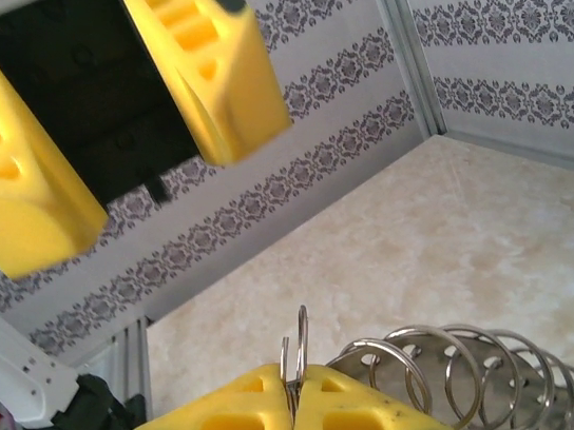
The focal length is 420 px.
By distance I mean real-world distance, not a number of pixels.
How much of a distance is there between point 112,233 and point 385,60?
24.44 inches

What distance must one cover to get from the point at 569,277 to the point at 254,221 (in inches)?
21.75

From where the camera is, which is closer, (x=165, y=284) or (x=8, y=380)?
(x=8, y=380)

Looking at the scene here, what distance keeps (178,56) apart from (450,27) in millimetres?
742

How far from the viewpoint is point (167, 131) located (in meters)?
0.16

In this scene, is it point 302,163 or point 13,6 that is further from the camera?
point 302,163

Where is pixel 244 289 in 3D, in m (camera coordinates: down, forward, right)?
(0.135, 0.747, -0.077)

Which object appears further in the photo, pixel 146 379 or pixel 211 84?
pixel 146 379

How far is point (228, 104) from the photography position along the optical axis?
90 millimetres

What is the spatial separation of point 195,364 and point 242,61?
2.050 ft

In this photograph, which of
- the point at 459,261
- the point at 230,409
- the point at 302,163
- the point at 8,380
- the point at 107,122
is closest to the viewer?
the point at 230,409

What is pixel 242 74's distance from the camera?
0.10m

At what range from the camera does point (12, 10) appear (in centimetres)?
12.5

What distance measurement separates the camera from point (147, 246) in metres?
0.79

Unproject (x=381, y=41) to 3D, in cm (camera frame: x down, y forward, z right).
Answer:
(-33.6, 81.3, 18.3)

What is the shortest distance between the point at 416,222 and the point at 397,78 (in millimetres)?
345

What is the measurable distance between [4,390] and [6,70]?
42.6 cm

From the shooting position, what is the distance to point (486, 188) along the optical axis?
65.0cm

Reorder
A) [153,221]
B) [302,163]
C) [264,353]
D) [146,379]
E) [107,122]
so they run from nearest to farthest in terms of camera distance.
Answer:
[107,122] < [264,353] < [146,379] < [153,221] < [302,163]

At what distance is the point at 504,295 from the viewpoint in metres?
0.48

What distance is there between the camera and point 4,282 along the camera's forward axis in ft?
2.39

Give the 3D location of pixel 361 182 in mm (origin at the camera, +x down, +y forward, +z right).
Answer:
(-69, 905, 162)

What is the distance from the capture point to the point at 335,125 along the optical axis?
33.08 inches
